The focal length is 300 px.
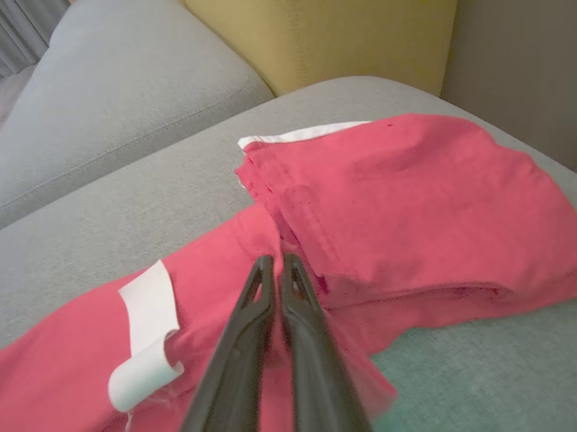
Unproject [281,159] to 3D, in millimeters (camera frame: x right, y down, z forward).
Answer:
(-5, -37, 199)

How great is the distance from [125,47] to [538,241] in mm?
839

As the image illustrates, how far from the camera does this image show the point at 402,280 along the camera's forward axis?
0.144m

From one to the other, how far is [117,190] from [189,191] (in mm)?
93

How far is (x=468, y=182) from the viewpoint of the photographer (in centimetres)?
17.8

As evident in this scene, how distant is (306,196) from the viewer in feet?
0.562

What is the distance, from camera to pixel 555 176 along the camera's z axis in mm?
230

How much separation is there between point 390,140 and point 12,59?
12.450ft

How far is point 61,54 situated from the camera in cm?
81.7

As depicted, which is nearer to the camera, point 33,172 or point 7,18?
point 33,172

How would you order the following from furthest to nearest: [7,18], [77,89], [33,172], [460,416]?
1. [7,18]
2. [77,89]
3. [33,172]
4. [460,416]

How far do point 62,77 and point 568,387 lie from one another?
2.974 ft

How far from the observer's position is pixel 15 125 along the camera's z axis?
54.8cm

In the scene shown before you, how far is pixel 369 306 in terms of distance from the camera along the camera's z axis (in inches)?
5.76

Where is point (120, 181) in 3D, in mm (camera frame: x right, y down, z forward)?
(-180, -37, 310)

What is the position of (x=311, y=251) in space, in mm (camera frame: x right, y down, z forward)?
(12, 18, 148)

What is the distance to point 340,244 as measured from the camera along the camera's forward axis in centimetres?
15.2

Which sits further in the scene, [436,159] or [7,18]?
[7,18]

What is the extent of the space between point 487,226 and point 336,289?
8.9cm

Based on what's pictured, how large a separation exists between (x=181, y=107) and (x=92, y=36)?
25.82 inches

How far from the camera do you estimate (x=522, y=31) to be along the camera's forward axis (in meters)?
0.434

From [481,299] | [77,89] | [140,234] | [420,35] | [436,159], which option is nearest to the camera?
[481,299]

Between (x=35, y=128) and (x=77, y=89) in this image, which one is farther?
(x=77, y=89)
